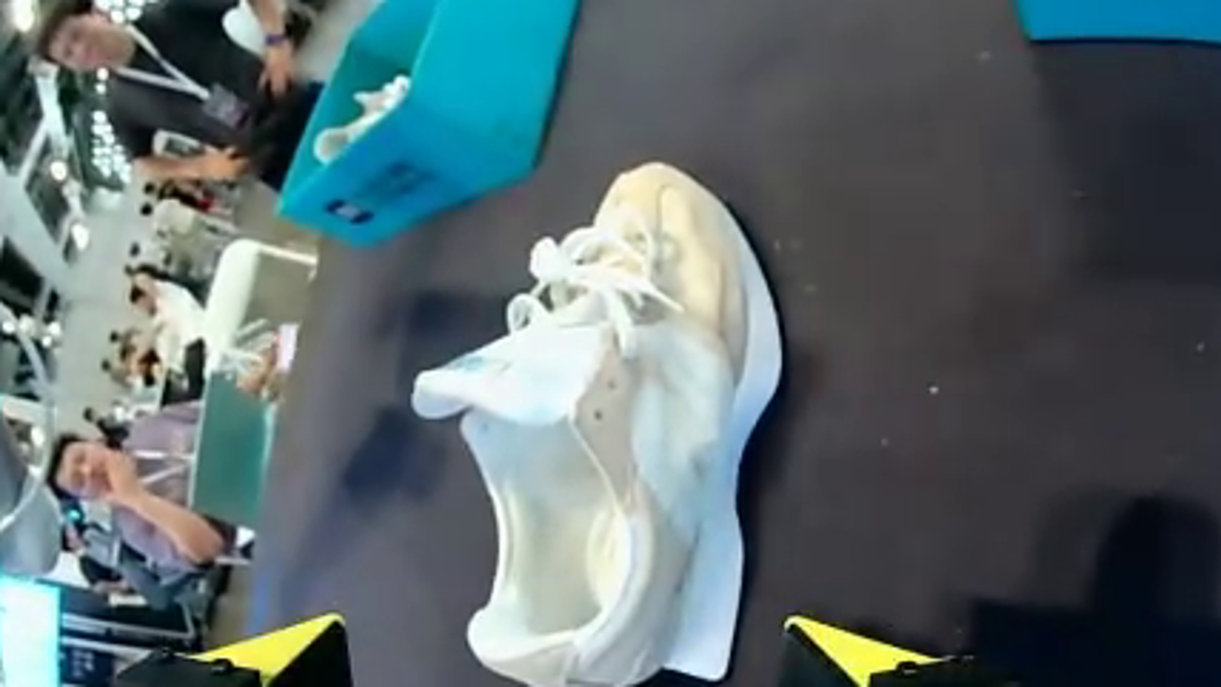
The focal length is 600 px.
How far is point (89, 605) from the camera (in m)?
3.281
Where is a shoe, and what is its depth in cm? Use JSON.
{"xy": [614, 426], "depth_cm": 23.3}
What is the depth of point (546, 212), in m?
0.475
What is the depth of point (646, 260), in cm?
27.0
